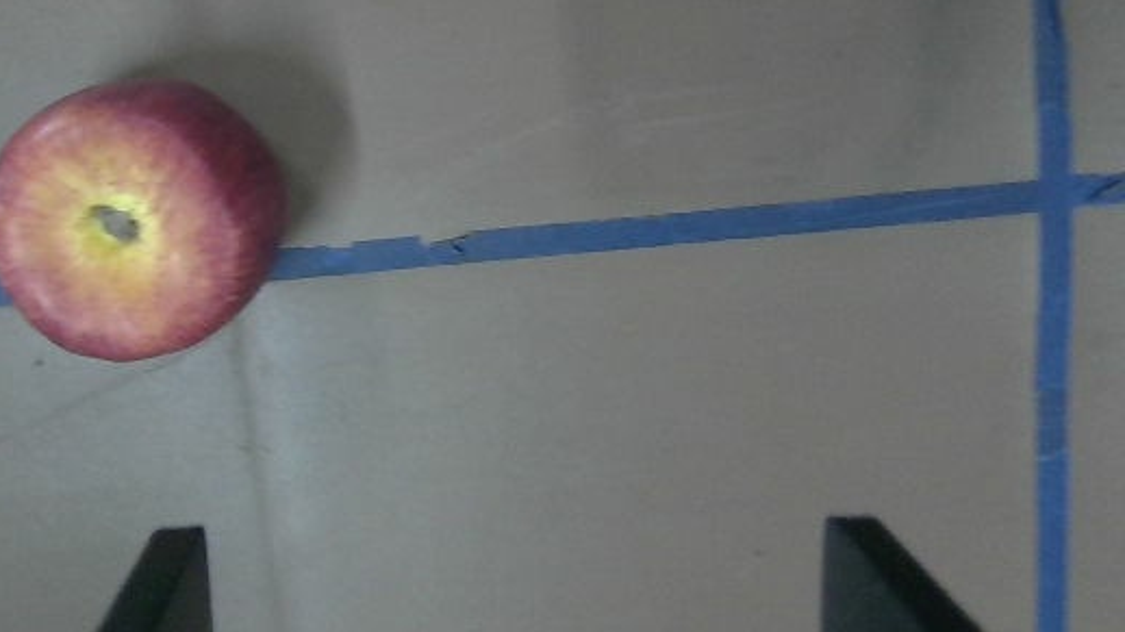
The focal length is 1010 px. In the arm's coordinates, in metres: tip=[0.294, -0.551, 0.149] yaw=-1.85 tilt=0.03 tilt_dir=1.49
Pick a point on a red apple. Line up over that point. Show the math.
Red apple: pixel (133, 209)
Where the gripper would land: (489, 311)
Gap right in the picture ≈ -0.088 m
Gap up in the picture ≈ 0.042 m
Picture right, in the arm's axes = (cos(yaw), sin(yaw)) = (cos(-1.85), sin(-1.85)) = (-0.276, -0.961)
Picture up, in the arm's axes = (-sin(yaw), cos(yaw)) = (0.961, -0.276)
Move = gap right * picture right + gap up * picture up = -0.088 * (-0.276, -0.961) + 0.042 * (0.961, -0.276) = (0.065, 0.073) m
Target = tip + move = (0.294, -0.551) + (0.065, 0.073) = (0.359, -0.478) m
Distance to move = sqrt(0.065^2 + 0.073^2) = 0.098 m
Lined up before the move (within 0.02 m)? 0.098 >= 0.02, so no
